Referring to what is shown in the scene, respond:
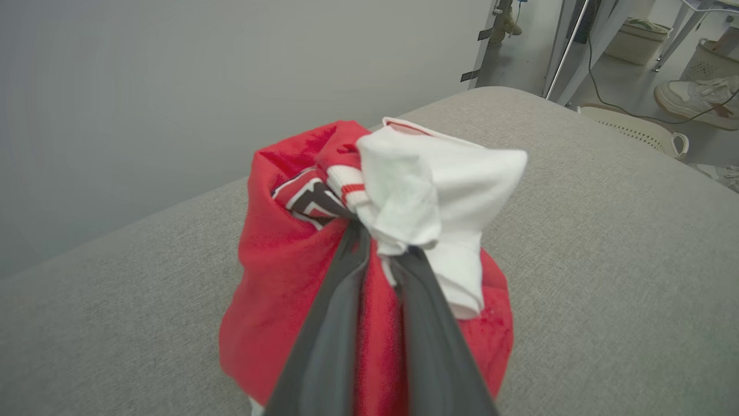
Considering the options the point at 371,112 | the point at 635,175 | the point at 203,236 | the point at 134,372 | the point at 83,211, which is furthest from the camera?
the point at 371,112

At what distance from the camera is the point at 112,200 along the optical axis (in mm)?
431

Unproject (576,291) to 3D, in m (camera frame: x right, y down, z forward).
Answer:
(0.166, 0.075, 0.220)

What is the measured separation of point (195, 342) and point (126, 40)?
1.197 ft

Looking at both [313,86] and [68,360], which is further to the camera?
[313,86]

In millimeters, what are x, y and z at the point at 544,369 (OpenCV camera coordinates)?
(116, 113, 180)

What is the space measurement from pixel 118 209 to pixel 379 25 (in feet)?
1.752

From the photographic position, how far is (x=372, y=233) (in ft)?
0.277

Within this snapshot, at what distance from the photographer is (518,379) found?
0.176 m

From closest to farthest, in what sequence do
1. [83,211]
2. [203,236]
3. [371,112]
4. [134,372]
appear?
[134,372] → [203,236] → [83,211] → [371,112]

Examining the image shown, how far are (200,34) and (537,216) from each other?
1.512 feet

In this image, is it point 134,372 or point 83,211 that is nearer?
point 134,372

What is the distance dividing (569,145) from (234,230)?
1.393 feet

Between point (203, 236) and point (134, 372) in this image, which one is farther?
point (203, 236)

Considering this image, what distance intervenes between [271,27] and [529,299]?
0.459 metres

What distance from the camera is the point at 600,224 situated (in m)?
0.273

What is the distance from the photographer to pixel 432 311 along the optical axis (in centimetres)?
6.2

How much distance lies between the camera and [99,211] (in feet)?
1.408

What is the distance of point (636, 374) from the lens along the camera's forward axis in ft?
0.595

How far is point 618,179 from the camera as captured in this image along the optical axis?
0.330 m

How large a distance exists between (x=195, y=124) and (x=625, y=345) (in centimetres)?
55.7

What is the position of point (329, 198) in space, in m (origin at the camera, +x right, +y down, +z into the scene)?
(-0.014, 0.000, 0.099)

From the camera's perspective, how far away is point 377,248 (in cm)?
8.2
